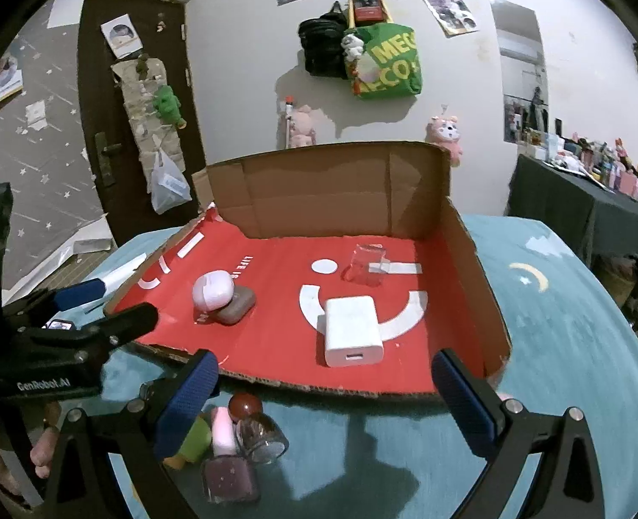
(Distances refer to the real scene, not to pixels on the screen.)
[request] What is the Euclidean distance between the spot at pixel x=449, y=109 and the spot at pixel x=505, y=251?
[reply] 1066 mm.
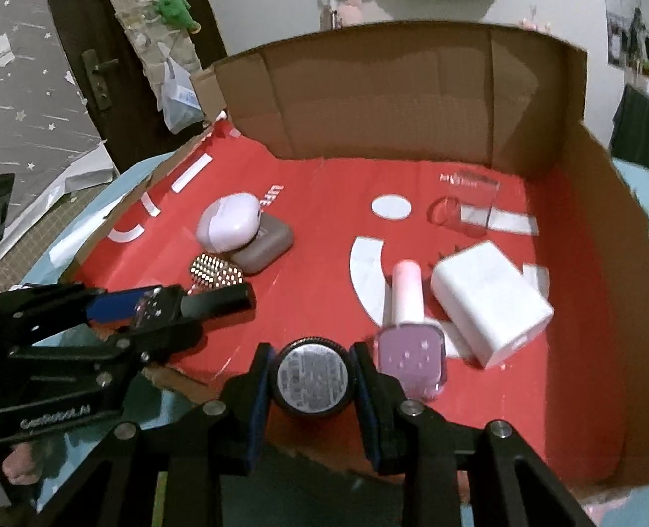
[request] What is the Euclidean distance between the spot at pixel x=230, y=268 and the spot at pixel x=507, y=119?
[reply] 253 mm.
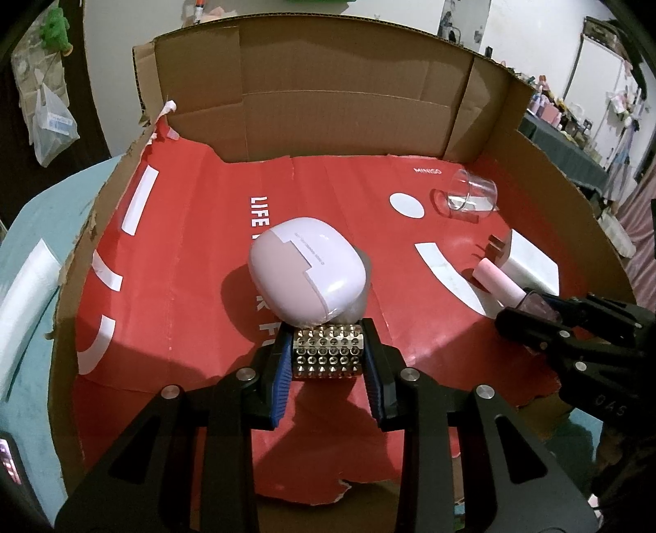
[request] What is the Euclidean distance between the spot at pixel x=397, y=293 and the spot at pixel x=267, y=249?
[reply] 83 mm.
